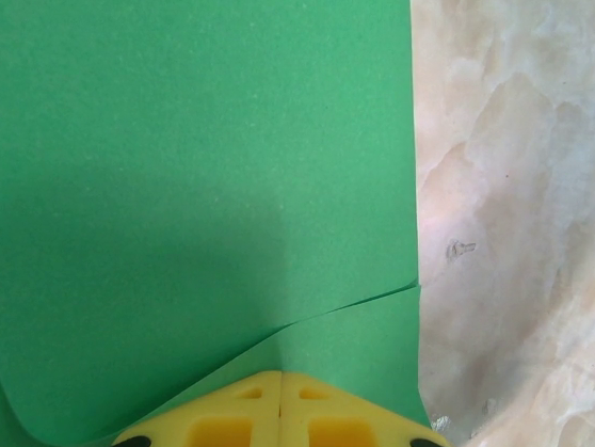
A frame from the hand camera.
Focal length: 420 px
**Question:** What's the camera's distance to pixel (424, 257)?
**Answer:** 11.7 cm

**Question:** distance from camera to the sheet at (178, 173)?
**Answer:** 7.2 cm

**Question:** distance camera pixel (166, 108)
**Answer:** 6.9 cm

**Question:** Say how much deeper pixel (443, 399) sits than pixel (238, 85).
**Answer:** 6.2 cm

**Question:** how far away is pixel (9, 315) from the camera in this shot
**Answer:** 6.0 cm

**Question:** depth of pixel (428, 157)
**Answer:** 11.1 cm

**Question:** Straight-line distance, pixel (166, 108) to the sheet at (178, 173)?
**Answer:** 1.1 cm

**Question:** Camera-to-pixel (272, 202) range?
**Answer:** 8.4 cm

